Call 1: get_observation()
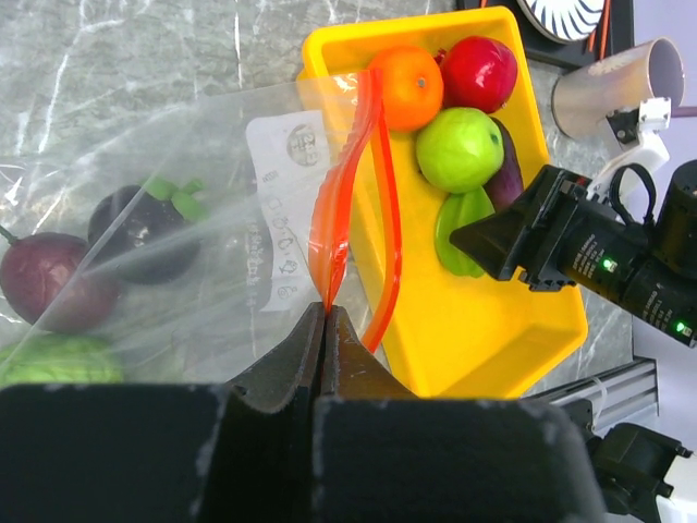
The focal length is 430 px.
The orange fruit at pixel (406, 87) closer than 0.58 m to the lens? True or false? true
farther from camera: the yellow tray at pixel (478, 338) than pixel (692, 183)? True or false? true
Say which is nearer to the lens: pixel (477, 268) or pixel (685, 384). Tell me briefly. pixel (477, 268)
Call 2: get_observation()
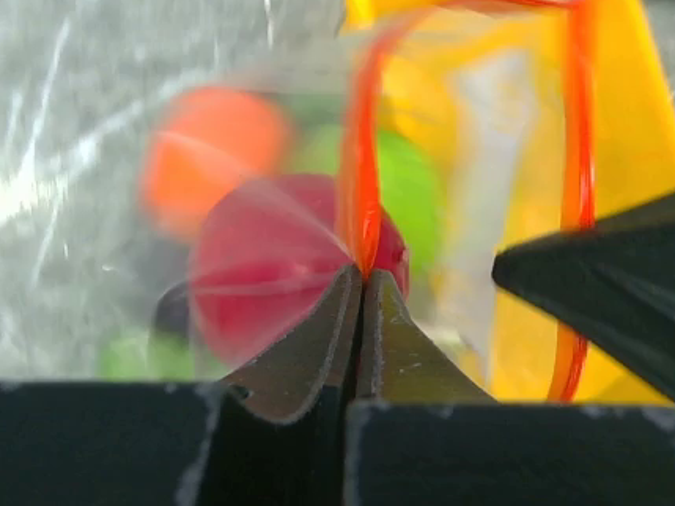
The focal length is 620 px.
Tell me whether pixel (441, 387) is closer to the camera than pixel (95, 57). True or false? true
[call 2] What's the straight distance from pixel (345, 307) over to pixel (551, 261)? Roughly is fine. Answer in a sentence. It comes to 0.11 m.
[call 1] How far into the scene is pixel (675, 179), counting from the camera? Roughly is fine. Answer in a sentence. I'd estimate 0.24 m.
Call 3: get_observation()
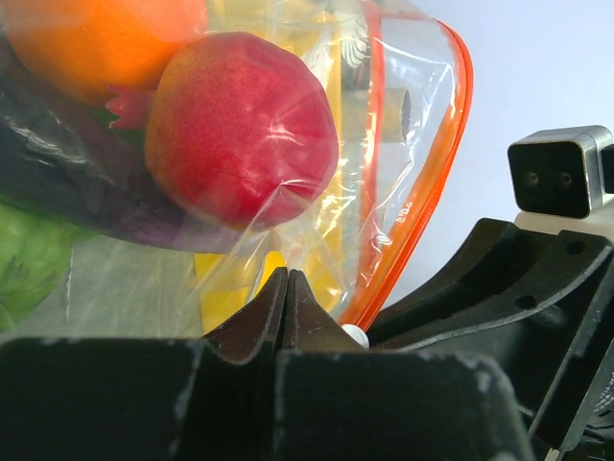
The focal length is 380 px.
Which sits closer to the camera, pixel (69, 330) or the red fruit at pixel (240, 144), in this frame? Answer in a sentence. The red fruit at pixel (240, 144) is the nearer one.
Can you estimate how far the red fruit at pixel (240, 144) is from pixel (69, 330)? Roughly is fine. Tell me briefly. Approximately 0.20 m.
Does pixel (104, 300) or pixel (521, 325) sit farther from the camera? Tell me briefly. Pixel (104, 300).
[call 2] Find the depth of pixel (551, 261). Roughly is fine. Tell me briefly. Roughly 0.20 m.
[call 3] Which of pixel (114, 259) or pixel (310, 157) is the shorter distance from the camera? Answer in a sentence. Pixel (310, 157) is nearer the lens.
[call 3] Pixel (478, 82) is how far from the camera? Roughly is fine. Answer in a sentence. It's about 0.73 m away.
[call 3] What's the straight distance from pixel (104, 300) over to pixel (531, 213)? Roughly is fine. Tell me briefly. Around 0.28 m.
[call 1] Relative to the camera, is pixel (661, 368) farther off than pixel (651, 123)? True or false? true
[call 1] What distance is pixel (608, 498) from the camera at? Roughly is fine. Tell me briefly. About 0.42 m from the camera.
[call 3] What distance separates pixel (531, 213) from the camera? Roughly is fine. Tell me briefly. Maybe 0.21 m.
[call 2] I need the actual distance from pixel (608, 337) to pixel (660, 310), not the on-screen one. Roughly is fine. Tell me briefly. Just about 0.02 m.
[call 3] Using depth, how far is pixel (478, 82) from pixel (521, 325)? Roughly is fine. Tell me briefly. Best guess: 0.72 m.
